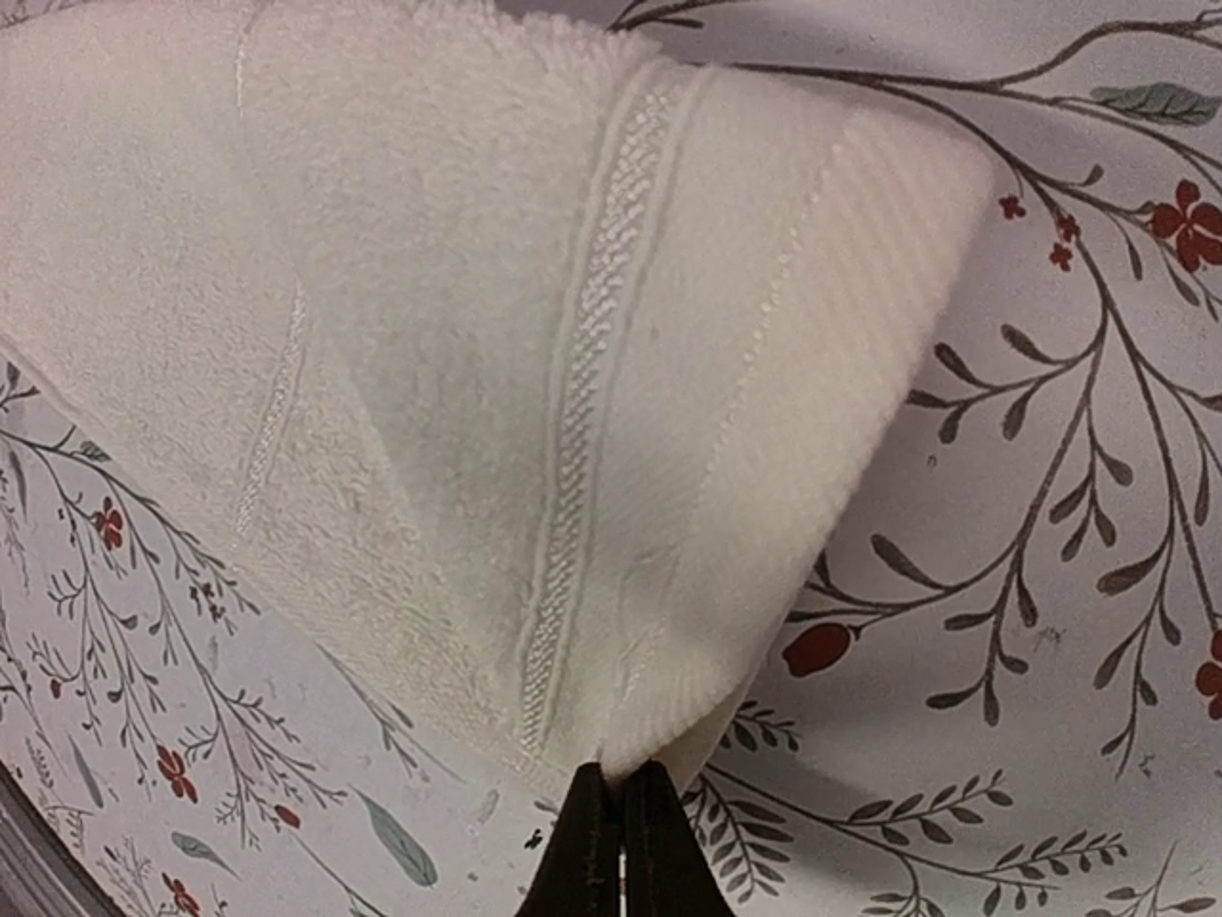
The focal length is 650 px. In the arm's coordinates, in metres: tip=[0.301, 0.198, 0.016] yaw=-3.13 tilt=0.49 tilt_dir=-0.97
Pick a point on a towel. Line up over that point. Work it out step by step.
Towel: at (506, 333)
Going straight down, the gripper lands at: (639, 758)
Gap right in the image: about -0.019 m
Gap up in the image: about 0.071 m
Image right, in the arm's axes = (cos(yaw), sin(yaw)) = (cos(-3.13), sin(-3.13)) = (-1.000, -0.012)
Image up, in the arm's axes = (-sin(yaw), cos(yaw)) = (0.012, -1.000)
Move = gap right * image right + gap up * image up = -0.019 * (-1.000, -0.012) + 0.071 * (0.012, -1.000) = (0.020, -0.071) m
Target = tip + move = (0.301, 0.198) + (0.020, -0.071) = (0.321, 0.127) m
Distance to move = sqrt(0.020^2 + (-0.071)^2) = 0.074 m
Already lined up (within 0.02 m)? 0.074 >= 0.02, so no
